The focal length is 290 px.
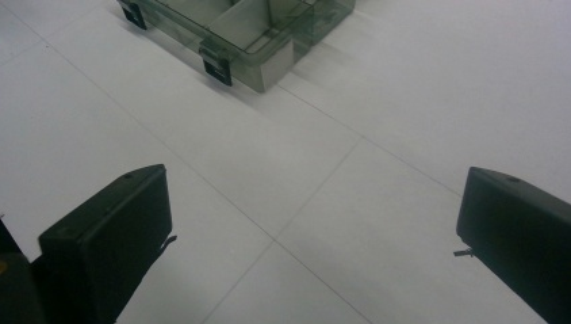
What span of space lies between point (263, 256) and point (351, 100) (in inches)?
5.04

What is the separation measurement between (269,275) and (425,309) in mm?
85

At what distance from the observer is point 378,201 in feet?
0.600

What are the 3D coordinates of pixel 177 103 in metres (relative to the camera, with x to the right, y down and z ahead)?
(-0.085, -0.046, 0.232)

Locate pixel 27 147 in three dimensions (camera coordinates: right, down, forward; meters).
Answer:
(-0.199, -0.011, 0.224)

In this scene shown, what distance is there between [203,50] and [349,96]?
0.113 metres

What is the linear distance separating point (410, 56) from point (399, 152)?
9.1 centimetres

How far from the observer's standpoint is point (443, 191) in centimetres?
18.3

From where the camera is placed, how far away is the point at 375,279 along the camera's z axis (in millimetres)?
162

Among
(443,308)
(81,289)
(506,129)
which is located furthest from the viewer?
(506,129)

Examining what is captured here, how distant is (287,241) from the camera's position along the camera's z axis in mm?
176

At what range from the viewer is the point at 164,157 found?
0.210 m

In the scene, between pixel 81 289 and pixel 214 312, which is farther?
pixel 214 312

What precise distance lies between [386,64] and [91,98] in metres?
0.244

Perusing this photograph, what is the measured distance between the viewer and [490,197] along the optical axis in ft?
0.257

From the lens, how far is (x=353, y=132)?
0.207 metres

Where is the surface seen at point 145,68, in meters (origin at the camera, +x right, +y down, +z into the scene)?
(-0.122, -0.081, 0.254)

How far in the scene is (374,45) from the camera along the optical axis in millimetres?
245

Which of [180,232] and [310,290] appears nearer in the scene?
[310,290]

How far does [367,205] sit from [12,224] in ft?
0.769

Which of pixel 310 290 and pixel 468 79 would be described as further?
pixel 468 79

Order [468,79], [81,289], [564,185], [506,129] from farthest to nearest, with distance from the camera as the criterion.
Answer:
[468,79] → [506,129] → [564,185] → [81,289]

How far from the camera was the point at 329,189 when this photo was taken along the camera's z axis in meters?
0.189
